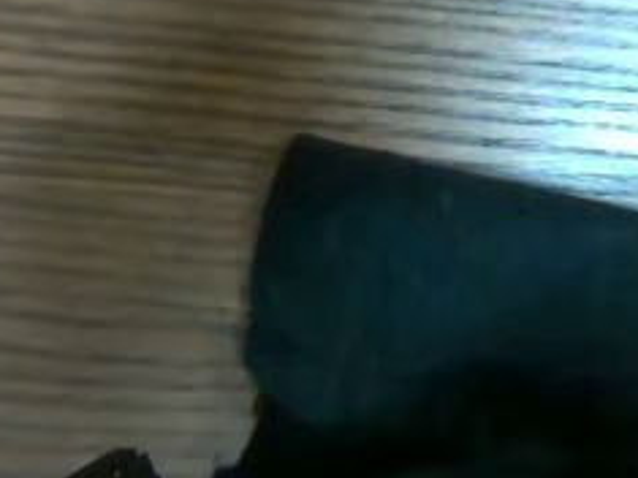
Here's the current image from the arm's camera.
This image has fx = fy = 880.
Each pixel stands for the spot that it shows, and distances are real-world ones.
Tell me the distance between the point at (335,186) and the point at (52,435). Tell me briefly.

Close to 0.064 m.

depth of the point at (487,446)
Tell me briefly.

Somewhere near 0.149 m.

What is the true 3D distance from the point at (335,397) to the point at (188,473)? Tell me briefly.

Straight line: 0.030 m.

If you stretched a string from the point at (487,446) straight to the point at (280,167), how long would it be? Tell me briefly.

I get 0.058 m.

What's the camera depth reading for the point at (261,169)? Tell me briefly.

I'd estimate 0.151 m.

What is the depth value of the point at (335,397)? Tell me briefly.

0.152 m from the camera.

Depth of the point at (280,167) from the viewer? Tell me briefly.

Roughly 0.151 m.

